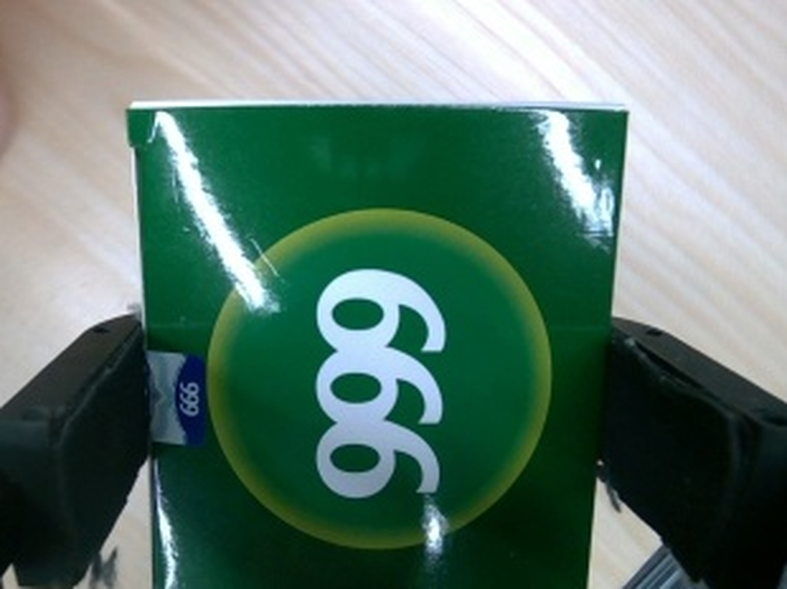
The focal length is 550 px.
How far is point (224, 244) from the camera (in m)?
0.085
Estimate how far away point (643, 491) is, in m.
0.077
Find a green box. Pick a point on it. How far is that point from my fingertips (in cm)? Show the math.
Where the fingertips would meet: pixel (360, 336), depth: about 11.2 cm
Green box: pixel (376, 252), depth: about 8.4 cm
Forward = object depth - fingertip depth = 8.4 - 11.2 = -2.8 cm
Right of the fingertips: about 0.0 cm
Down from the fingertips: about -1.4 cm
Total distance = sqrt(forward^2 + right^2 + down^2) = sqrt((-2.8)^2 + 0.0^2 + (-1.4)^2) = 3.1 cm
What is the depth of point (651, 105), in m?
0.223
